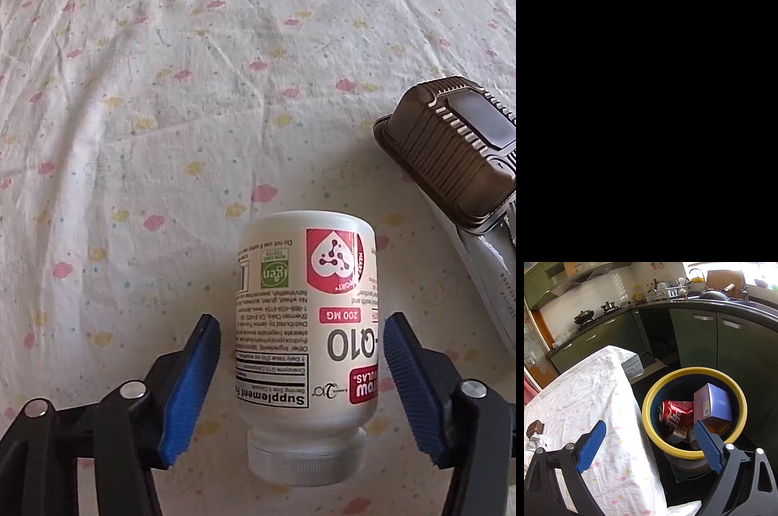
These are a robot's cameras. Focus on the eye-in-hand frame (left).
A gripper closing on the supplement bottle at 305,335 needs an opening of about 44 millimetres.
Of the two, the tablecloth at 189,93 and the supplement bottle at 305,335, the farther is the tablecloth.
